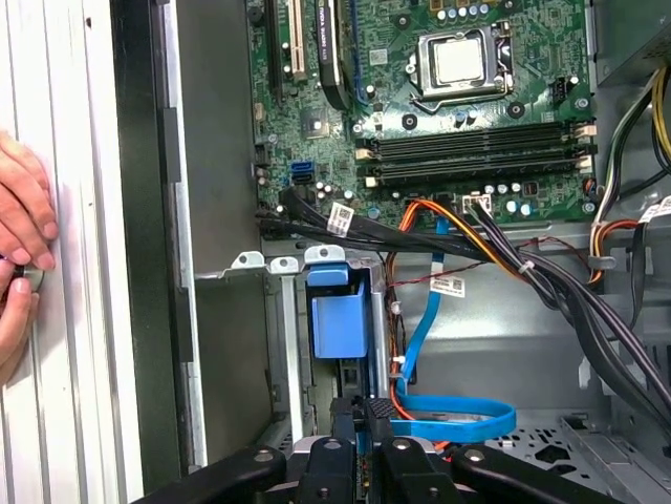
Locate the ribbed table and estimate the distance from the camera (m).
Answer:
(85, 368), 0.381 m

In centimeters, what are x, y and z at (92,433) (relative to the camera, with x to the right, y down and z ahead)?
(-22.3, 16.2, 38.0)

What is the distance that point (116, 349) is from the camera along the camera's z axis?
1.231 ft

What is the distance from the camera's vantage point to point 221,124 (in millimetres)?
249

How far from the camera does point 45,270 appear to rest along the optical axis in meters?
0.38

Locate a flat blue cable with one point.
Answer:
[451,421]

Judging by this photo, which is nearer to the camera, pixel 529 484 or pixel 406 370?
pixel 529 484

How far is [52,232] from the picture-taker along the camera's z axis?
37.6 cm

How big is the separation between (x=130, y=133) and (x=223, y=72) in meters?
0.11

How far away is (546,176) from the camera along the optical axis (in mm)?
292

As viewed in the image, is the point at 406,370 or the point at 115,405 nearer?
the point at 406,370

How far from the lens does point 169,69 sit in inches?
6.95

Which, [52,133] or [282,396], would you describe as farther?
[52,133]

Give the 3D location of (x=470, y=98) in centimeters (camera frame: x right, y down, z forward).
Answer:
(9.9, -11.6, 30.0)

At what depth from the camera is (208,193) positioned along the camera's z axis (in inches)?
8.30

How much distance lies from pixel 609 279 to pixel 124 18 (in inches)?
11.82

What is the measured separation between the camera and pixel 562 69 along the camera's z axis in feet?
0.95

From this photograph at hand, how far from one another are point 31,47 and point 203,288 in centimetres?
36.9

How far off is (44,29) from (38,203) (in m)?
0.17
